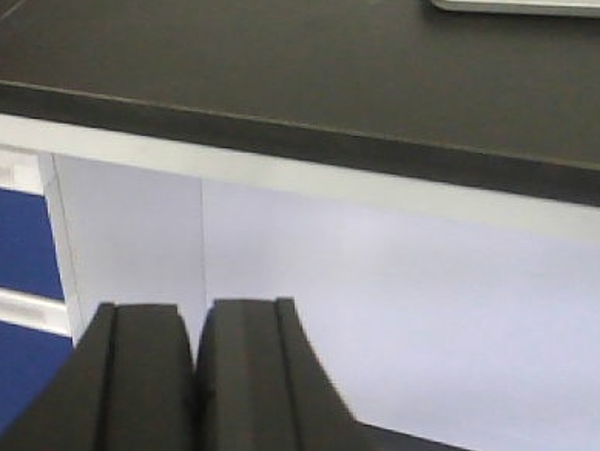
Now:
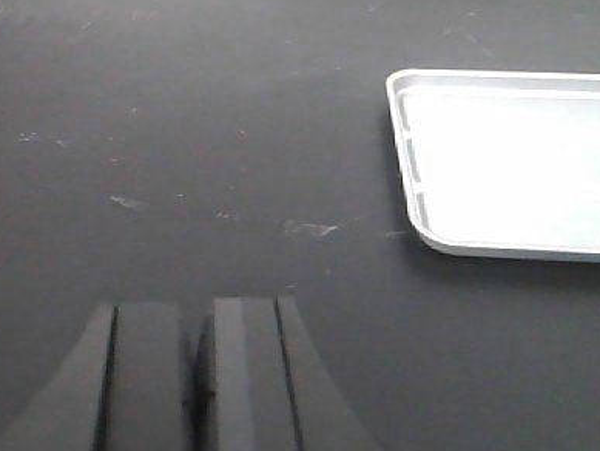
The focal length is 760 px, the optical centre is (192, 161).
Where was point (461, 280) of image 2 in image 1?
[454, 22]
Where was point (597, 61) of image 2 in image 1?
out of view
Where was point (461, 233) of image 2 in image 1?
[458, 2]
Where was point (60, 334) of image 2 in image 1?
[210, 35]
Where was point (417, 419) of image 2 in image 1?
[416, 69]
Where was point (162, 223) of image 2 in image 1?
out of view
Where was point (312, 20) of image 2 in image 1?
out of view
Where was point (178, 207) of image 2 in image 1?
out of view
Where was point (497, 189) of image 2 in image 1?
out of view
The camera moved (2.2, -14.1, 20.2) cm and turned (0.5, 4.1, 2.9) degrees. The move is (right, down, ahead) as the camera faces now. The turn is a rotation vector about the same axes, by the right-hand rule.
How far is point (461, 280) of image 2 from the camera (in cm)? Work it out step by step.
Same point in image 1: (454, 22)
Lens distortion: small
Without the rotation = (454, 22) rotated by (-0.5, -4.1, -2.9) degrees = (387, 20)
Shift in y = 20 - 280 = -260 px
Pixels from centre = 20 - 161 = -141 px
Depth = (focal length × move down - pixels from centre × move ahead) / shift = (760 × (-14.1) - (-141) × 20.2) / (-260) = (-10716 - (-2848.2)) / (-260) = -7867.8 / (-260) = 30.3 cm
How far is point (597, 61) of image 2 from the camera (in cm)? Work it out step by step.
Same point in image 1: out of view, so can't triangulate
Depth by eye ≈ 45.5 cm
